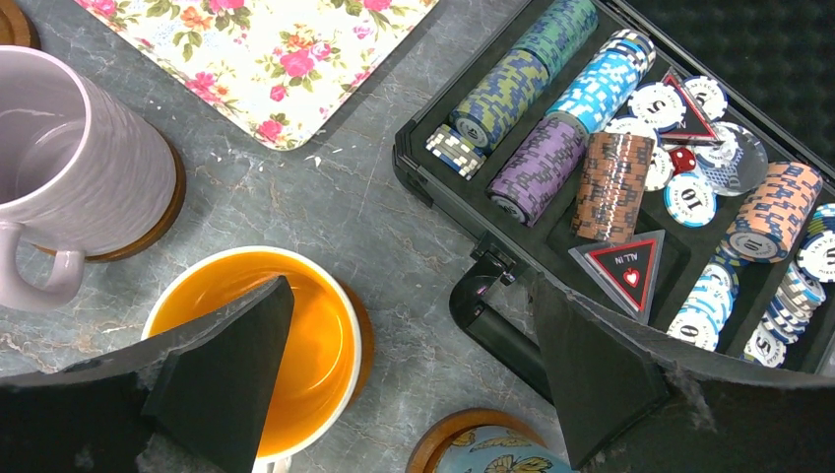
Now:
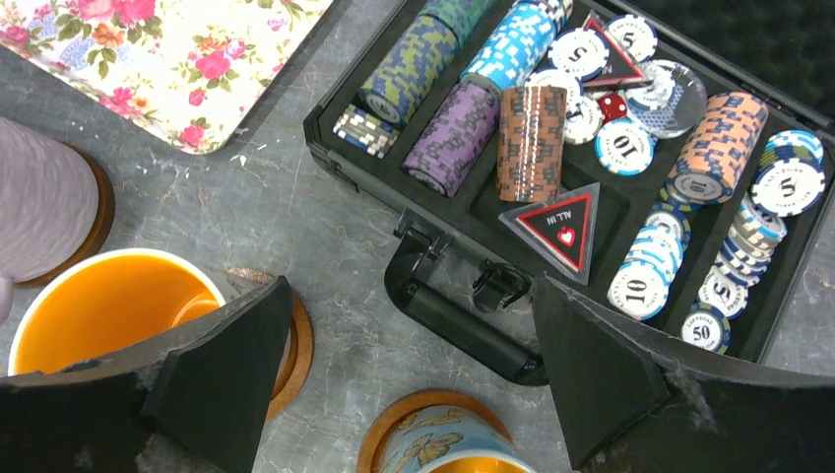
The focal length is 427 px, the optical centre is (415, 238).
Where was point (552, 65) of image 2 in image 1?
[632, 113]
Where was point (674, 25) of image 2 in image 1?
[741, 91]
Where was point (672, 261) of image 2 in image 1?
[722, 312]
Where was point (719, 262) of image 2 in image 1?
[764, 318]
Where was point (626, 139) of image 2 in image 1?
[693, 192]
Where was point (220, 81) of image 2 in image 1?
[302, 80]
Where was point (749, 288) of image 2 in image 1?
[788, 345]
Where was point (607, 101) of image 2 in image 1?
[678, 154]
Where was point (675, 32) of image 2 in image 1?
[743, 98]
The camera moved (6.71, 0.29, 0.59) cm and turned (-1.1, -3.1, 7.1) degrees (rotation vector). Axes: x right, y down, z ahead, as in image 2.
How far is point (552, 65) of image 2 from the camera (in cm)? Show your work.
In image 1: (632, 113)
Lens distortion: small
Without the rotation = (632, 113) rotated by (1.1, 3.1, -7.1) degrees = (645, 72)
Parallax in x = 645 − 552 = 93 px
Pixels from centre = 645 − 415 = 230 px
Depth = (focal length × move right − pixels from centre × move ahead) / parallax = (427 × 6.71 − 230 × 0.59) / 93 = (2865.17 − 135.7) / 93 = 2729.47 / 93 = 29.3 cm
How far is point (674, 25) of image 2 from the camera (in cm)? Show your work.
In image 1: (741, 91)
Lens distortion: small
Without the rotation = (741, 91) rotated by (1.1, 3.1, -7.1) degrees = (759, 32)
Parallax in x = 759 − 674 = 85 px
Pixels from centre = 759 − 415 = 344 px
Depth = (focal length × move right − pixels from centre × move ahead) / parallax = (427 × 6.71 − 344 × 0.59) / 85 = (2865.17 − 202.96) / 85 = 2662.21 / 85 = 31.3 cm
